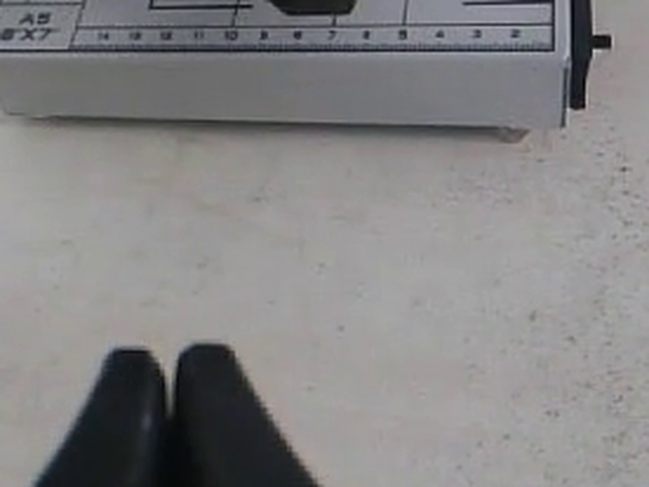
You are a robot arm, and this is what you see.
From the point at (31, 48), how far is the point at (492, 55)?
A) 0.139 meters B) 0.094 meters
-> A
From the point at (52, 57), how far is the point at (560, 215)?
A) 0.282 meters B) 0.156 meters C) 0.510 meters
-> B
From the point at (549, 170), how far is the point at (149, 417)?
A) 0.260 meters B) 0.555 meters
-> A
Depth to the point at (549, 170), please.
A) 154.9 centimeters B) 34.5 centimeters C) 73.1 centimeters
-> B
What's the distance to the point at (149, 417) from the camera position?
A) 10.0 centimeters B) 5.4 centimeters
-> A
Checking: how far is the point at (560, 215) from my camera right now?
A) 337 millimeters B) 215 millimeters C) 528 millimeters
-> A
